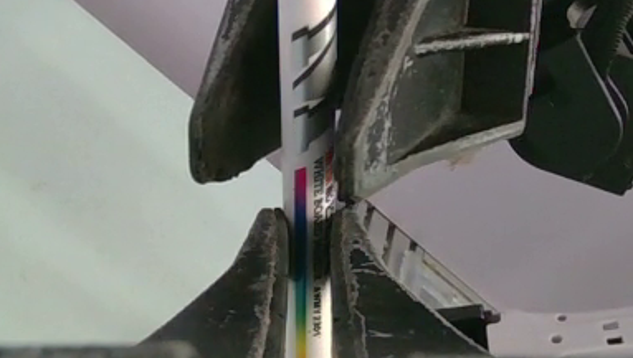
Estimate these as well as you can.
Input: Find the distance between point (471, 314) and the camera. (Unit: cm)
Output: About 41.2cm.
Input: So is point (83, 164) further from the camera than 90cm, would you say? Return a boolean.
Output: False
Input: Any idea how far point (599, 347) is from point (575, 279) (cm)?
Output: About 37.9cm.
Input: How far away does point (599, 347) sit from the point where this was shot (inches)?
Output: About 14.8in.
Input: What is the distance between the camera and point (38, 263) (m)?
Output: About 0.438m.
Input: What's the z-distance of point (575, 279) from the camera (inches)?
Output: About 28.9in.
